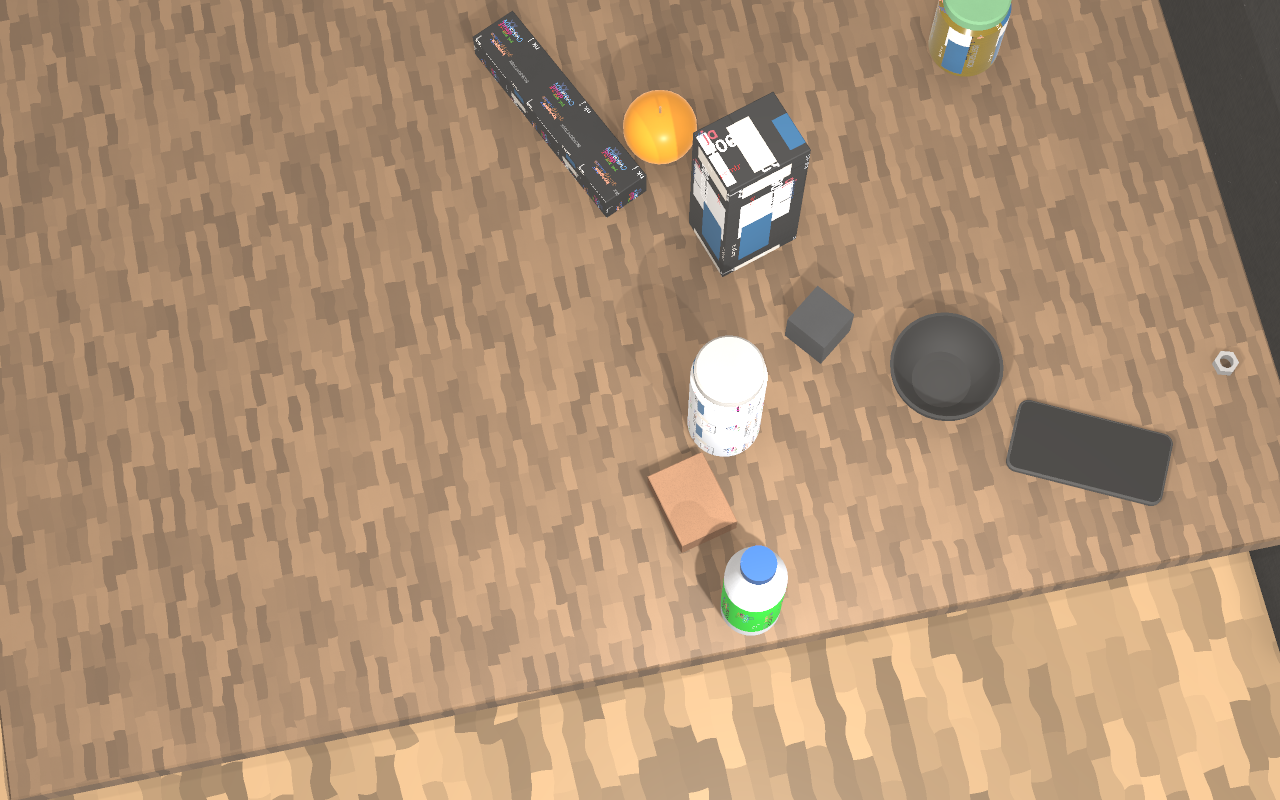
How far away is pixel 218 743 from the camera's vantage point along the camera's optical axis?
191.1 centimetres

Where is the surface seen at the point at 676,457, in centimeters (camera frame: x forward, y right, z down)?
(199.2, 3.3, 5.2)

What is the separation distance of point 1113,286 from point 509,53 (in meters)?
0.60

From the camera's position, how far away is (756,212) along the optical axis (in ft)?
6.37

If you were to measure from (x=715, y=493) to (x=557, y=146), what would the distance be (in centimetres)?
36.4

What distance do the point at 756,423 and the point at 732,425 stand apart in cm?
4.4

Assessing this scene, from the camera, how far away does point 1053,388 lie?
79.23 inches

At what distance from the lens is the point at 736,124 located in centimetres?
188.1

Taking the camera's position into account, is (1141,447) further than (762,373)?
Yes

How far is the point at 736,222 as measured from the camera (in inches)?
76.23

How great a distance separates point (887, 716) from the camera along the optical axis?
2.53m

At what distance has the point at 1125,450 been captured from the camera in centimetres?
198.5

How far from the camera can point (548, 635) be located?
76.42 inches

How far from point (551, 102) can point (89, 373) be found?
0.49 m

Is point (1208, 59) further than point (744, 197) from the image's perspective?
Yes

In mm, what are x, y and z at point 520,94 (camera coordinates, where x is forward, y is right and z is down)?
(2066, -111, -285)
